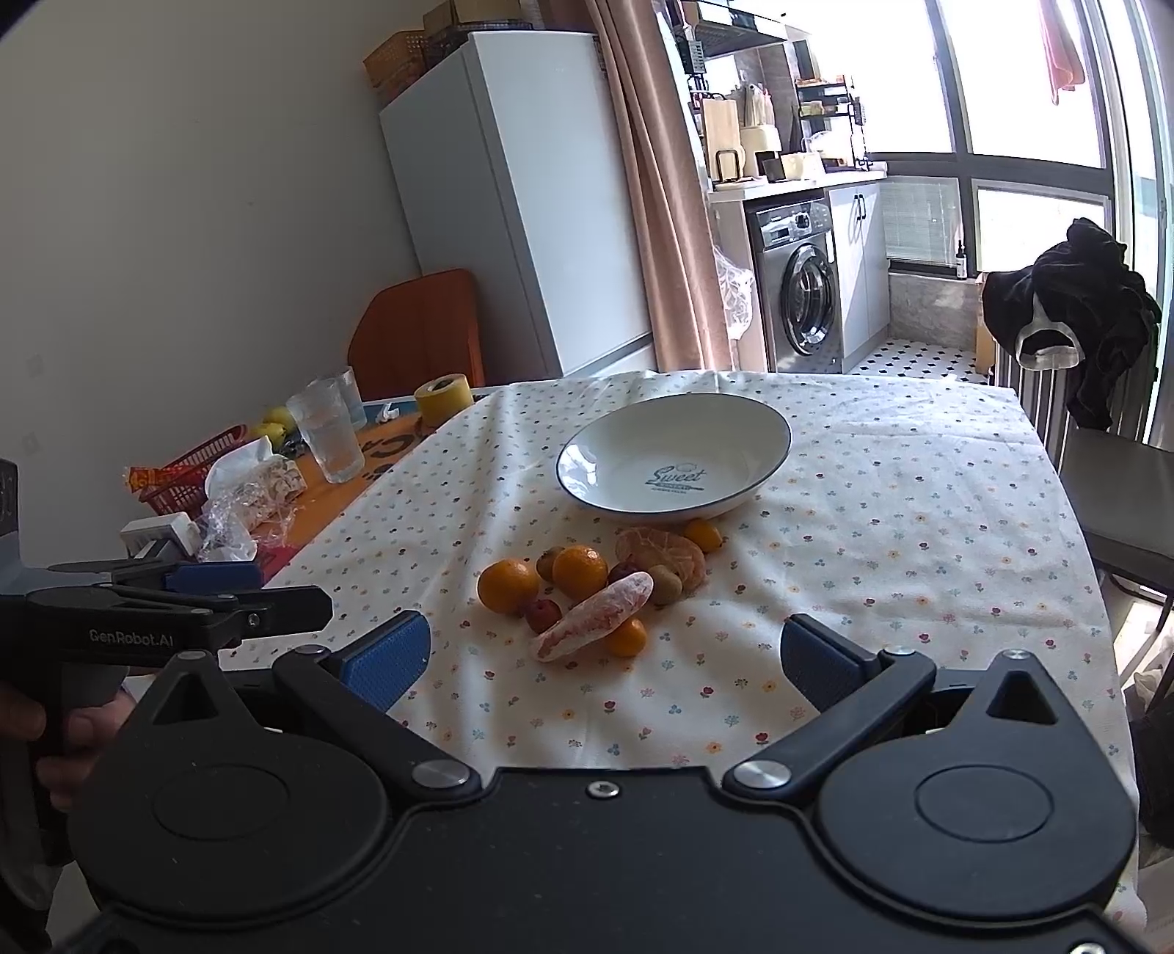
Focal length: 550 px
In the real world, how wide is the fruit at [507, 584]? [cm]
~4.1 cm.
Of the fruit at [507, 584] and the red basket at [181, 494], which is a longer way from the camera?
The red basket.
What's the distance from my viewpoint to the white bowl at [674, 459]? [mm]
~517 mm.
